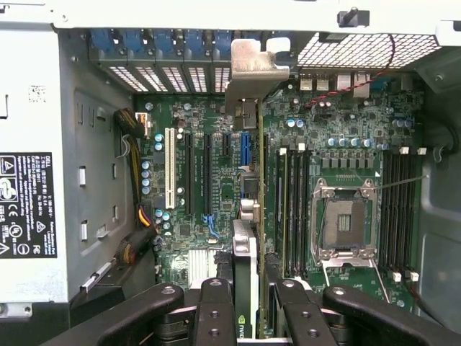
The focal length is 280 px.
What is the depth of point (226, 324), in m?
0.076
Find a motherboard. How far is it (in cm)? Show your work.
Pixel: (336, 153)
Opposite edges: (143, 189), (419, 197)
Span in the image = sqrt((419 - 143)^2 + (197 - 189)^2) = 276 px
Physical span: about 31.8 cm
Depth = focal length * physical span / span in the image = 280 * 31.8 / 276 = 32.3 cm
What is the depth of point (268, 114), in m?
0.318
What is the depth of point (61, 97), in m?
0.168
